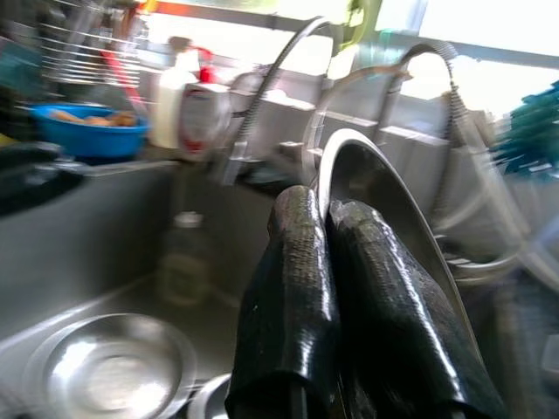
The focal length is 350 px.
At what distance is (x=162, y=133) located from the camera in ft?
2.060

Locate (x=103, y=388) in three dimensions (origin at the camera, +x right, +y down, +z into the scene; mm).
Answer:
(-225, 237, 440)

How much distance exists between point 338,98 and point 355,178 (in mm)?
345

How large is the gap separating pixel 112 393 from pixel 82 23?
1.917 feet

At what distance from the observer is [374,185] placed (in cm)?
19.7

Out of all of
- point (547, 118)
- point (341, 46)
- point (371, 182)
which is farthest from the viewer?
point (341, 46)

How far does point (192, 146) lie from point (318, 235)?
0.585 metres

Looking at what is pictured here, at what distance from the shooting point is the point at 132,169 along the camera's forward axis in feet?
1.809

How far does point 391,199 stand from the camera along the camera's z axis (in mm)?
199

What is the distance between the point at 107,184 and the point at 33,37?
0.967ft

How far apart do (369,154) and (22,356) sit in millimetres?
511

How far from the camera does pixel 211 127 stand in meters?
0.613

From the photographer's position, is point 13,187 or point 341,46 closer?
point 13,187

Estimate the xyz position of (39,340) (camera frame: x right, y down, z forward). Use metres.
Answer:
(-0.327, 0.188, 0.471)

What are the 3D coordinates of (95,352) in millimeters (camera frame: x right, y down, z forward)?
(-254, 206, 478)

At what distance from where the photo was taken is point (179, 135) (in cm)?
62.1

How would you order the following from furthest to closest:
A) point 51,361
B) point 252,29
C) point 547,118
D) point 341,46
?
1. point 252,29
2. point 341,46
3. point 51,361
4. point 547,118

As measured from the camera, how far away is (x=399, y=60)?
430 millimetres

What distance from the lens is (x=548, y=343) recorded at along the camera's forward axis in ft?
1.018

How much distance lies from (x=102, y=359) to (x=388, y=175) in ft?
1.564

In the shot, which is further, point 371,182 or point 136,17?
point 136,17

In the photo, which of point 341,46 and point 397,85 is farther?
point 341,46

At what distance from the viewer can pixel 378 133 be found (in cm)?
50.5
